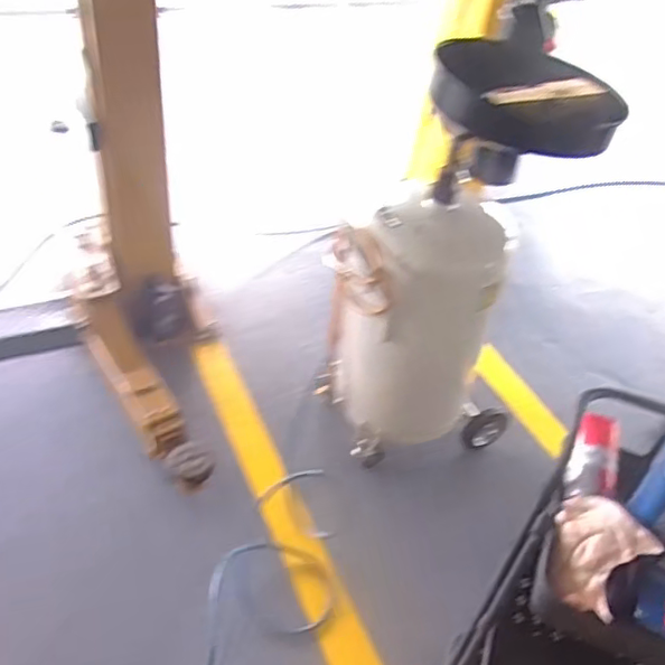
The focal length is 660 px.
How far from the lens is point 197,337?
2157 mm

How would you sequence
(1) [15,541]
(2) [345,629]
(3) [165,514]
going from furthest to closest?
(3) [165,514]
(1) [15,541]
(2) [345,629]

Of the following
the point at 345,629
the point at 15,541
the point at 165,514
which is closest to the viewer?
the point at 345,629

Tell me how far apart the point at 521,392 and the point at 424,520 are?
1.626 ft

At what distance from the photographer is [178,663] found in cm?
178.6

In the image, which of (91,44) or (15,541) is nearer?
(91,44)

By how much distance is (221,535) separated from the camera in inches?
79.57

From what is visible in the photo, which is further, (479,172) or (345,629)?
(479,172)

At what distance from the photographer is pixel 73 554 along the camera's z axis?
1863 mm

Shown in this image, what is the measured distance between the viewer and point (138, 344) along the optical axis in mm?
1971

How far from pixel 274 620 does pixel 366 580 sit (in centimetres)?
30.6

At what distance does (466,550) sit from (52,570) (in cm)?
113.4

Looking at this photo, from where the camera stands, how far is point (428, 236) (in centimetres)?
151.4

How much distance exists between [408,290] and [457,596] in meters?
0.841

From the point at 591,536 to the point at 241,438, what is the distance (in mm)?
1127

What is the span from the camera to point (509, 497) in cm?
183.7

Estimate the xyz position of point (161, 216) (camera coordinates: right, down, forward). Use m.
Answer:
(-0.487, -0.331, 1.887)

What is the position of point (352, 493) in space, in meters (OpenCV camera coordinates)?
(0.051, 0.420, 1.730)

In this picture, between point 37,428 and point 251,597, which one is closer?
point 251,597

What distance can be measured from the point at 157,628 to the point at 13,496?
545mm

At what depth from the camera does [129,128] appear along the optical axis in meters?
1.712

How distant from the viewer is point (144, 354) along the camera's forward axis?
1.965m

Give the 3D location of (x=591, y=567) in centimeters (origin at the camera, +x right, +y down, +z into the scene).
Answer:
(32.3, 29.2, 82.4)
